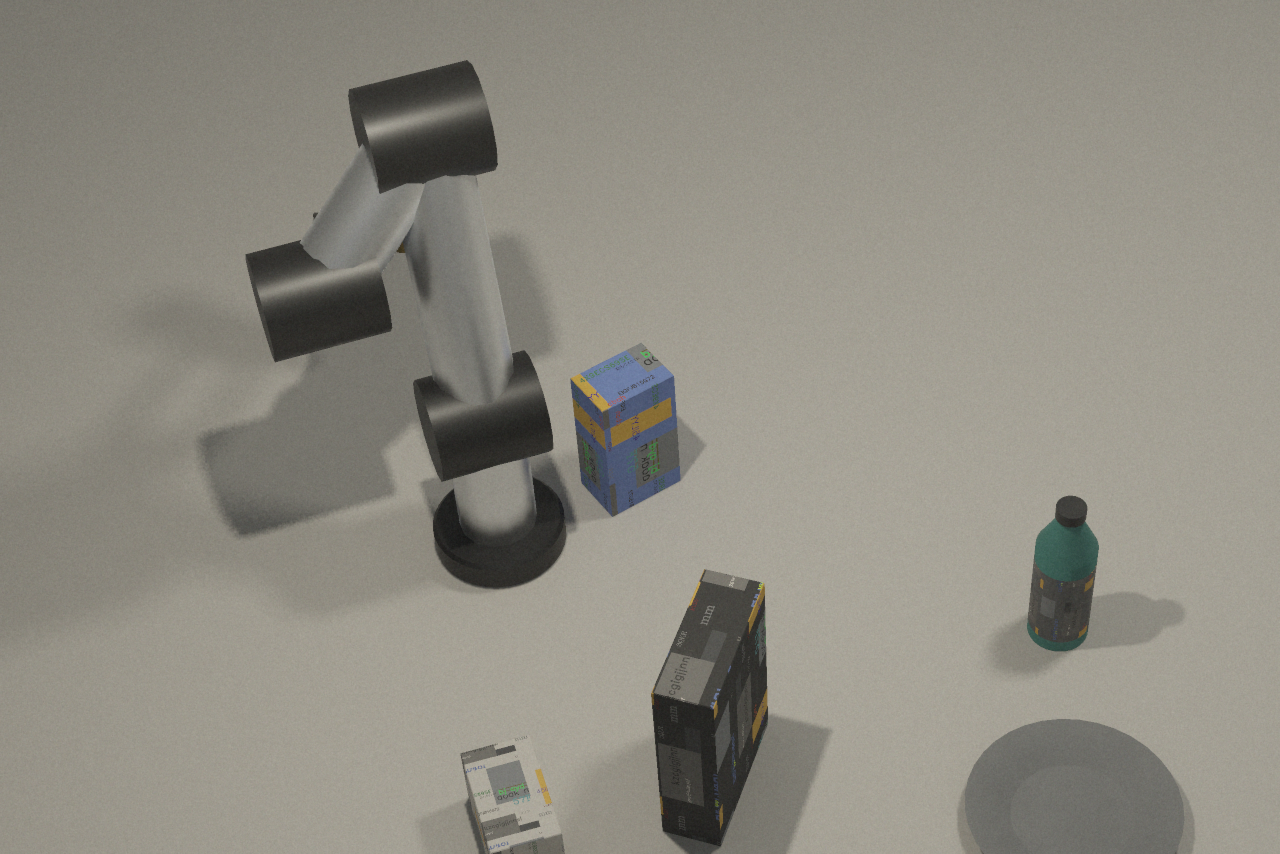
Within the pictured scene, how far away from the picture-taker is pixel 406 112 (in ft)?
7.05

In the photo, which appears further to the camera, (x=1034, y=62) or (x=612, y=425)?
(x=1034, y=62)

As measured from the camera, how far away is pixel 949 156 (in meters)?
2.89

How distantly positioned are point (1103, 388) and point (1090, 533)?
381 mm

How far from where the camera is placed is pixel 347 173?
2196 millimetres

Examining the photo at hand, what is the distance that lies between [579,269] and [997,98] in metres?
0.61

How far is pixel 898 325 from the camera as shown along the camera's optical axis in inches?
105.70

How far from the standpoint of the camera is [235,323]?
2.75m

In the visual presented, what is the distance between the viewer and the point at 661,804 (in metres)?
2.19

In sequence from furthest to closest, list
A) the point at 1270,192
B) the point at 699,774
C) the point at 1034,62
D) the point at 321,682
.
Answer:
1. the point at 1034,62
2. the point at 1270,192
3. the point at 321,682
4. the point at 699,774

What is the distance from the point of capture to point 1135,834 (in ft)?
7.16

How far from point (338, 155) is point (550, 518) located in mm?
726

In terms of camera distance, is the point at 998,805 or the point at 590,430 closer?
the point at 998,805

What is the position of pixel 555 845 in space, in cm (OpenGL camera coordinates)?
(-7.8, -38.8, -214.8)

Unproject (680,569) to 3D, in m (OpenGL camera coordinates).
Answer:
(0.043, -0.150, -2.447)

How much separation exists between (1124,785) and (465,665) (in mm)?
668

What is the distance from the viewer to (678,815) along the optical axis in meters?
2.19
